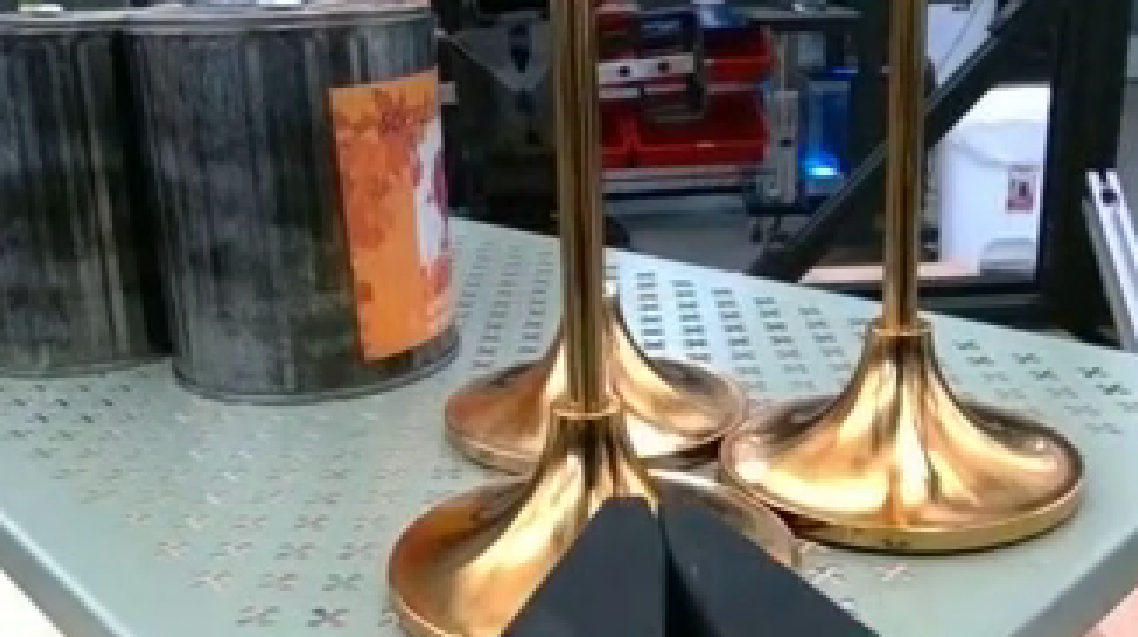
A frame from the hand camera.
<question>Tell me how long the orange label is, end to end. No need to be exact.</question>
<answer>65 mm</answer>
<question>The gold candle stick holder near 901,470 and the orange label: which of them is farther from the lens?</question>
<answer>the orange label</answer>
